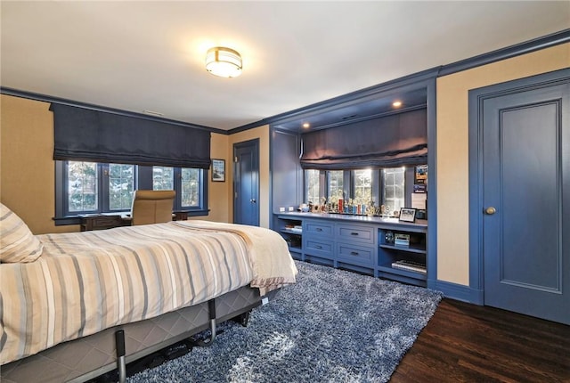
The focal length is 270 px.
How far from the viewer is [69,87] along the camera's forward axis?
3.30 m

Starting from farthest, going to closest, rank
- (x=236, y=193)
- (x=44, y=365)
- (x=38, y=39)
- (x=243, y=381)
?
(x=236, y=193) > (x=38, y=39) > (x=243, y=381) > (x=44, y=365)

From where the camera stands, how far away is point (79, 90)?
3.38 metres

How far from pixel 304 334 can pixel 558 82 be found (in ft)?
9.72

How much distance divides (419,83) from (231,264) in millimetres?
2784

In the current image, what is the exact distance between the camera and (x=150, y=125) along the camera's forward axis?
180 inches

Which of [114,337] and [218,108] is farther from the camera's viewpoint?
[218,108]

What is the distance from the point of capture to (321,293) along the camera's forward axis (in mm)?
2850

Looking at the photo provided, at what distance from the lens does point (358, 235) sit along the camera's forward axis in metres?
3.59

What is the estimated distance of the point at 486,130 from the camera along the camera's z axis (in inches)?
101

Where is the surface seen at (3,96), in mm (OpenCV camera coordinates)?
(-3528, -1187, 3322)

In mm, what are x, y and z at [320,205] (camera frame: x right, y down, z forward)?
(637, 250, 4809)

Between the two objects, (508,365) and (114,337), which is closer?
(114,337)

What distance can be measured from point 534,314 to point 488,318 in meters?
0.43

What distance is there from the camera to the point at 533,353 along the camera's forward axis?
5.99 ft

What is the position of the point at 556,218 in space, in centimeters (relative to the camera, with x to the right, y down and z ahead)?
(231, 23, 227)

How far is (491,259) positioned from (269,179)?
3.29 m

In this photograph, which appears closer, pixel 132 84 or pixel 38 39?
pixel 38 39

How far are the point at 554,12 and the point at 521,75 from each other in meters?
0.55

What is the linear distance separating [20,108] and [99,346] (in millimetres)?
3719

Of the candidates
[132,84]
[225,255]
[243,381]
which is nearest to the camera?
[243,381]

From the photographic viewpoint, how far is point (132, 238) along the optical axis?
2006 millimetres

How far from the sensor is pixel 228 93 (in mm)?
3570
